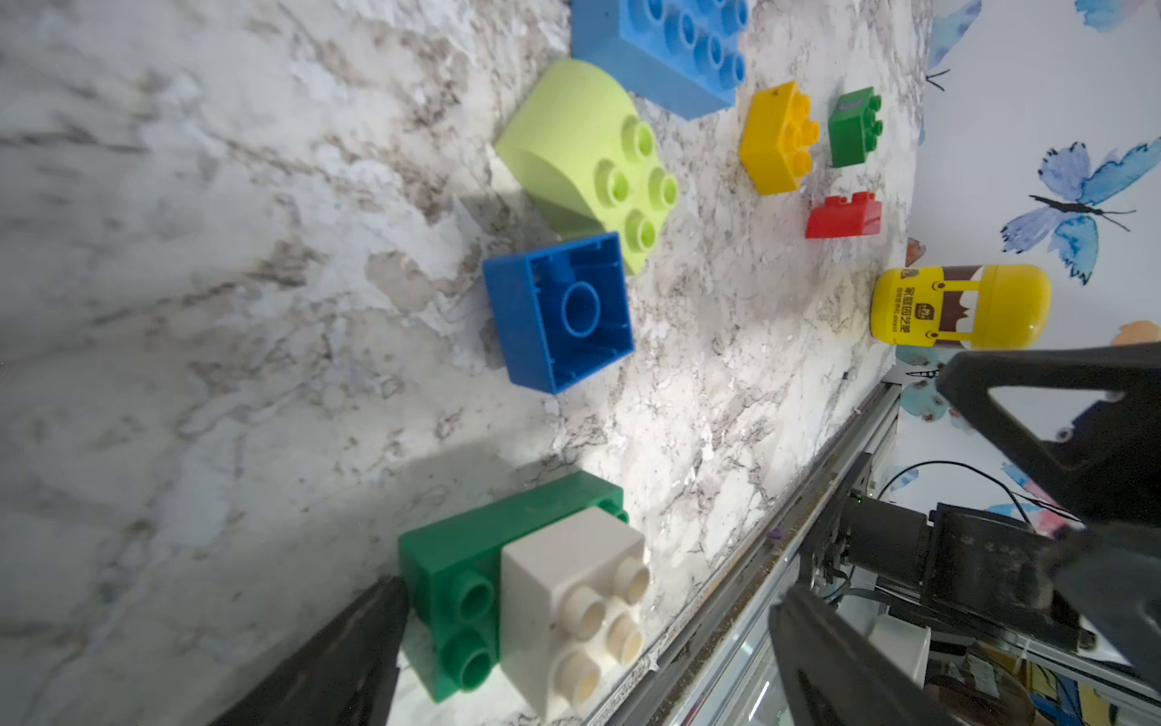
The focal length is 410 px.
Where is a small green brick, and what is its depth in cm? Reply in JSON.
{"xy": [856, 129], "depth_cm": 27.1}
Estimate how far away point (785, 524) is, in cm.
31.1
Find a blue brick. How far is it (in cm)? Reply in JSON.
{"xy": [558, 296], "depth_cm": 10.0}
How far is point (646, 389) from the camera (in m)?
0.17
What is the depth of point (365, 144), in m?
0.09
